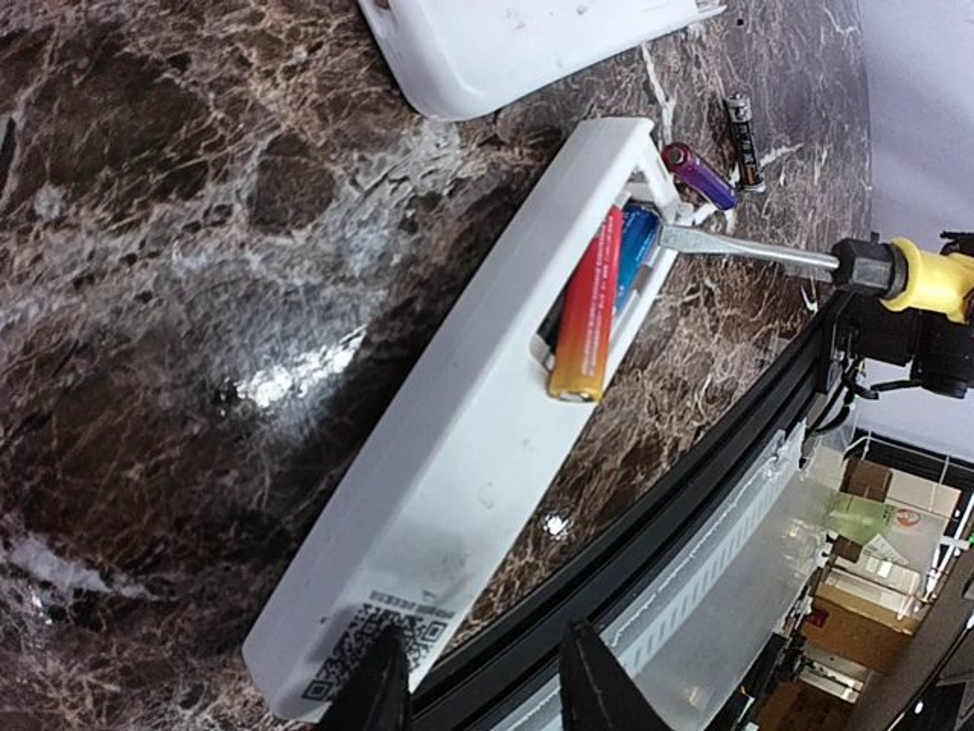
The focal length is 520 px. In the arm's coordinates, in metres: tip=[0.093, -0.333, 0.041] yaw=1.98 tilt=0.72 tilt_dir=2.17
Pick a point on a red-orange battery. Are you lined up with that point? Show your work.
Red-orange battery: at (586, 320)
Going straight down, the gripper lands at: (451, 616)
Gap right in the picture ≈ 0.030 m
Gap up in the picture ≈ 0.059 m
Picture right, in the arm's axes = (cos(yaw), sin(yaw)) = (cos(1.98), sin(1.98)) = (-0.398, 0.917)
Picture up, in the arm's axes = (-sin(yaw), cos(yaw)) = (-0.917, -0.398)
Move = gap right * picture right + gap up * picture up = 0.030 * (-0.398, 0.917) + 0.059 * (-0.917, -0.398) = (-0.066, 0.004) m
New position = tip + move = (0.093, -0.333) + (-0.066, 0.004) = (0.027, -0.329) m
Length of the move = sqrt((-0.066)^2 + 0.004^2) = 0.066 m
Lined up (within 0.02 m)? 0.066 >= 0.02, so no
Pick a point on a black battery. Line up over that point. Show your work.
Black battery: at (738, 105)
Going straight down, the gripper lands at: (451, 616)
Gap right in the picture ≈ 0.151 m
Gap up in the picture ≈ 0.125 m
Picture right, in the arm's axes = (cos(yaw), sin(yaw)) = (cos(1.98), sin(1.98)) = (-0.398, 0.917)
Picture up, in the arm's axes = (-sin(yaw), cos(yaw)) = (-0.917, -0.398)
Move = gap right * picture right + gap up * picture up = 0.151 * (-0.398, 0.917) + 0.125 * (-0.917, -0.398) = (-0.175, 0.089) m
New position = tip + move = (0.093, -0.333) + (-0.175, 0.089) = (-0.082, -0.244) m
Length of the move = sqrt((-0.175)^2 + 0.089^2) = 0.196 m
Lined up before moving (within 0.02 m)? 0.196 >= 0.02, so no
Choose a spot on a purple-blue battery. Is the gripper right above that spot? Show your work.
Purple-blue battery: at (685, 163)
Going straight down, the gripper lands at: (451, 616)
Gap right in the picture ≈ 0.100 m
Gap up in the picture ≈ 0.096 m
Picture right, in the arm's axes = (cos(yaw), sin(yaw)) = (cos(1.98), sin(1.98)) = (-0.398, 0.917)
Picture up, in the arm's axes = (-sin(yaw), cos(yaw)) = (-0.917, -0.398)
Move = gap right * picture right + gap up * picture up = 0.100 * (-0.398, 0.917) + 0.096 * (-0.917, -0.398) = (-0.128, 0.053) m
New position = tip + move = (0.093, -0.333) + (-0.128, 0.053) = (-0.035, -0.280) m
Length of the move = sqrt((-0.128)^2 + 0.053^2) = 0.139 m
Lined up (within 0.02 m)? 0.139 >= 0.02, so no
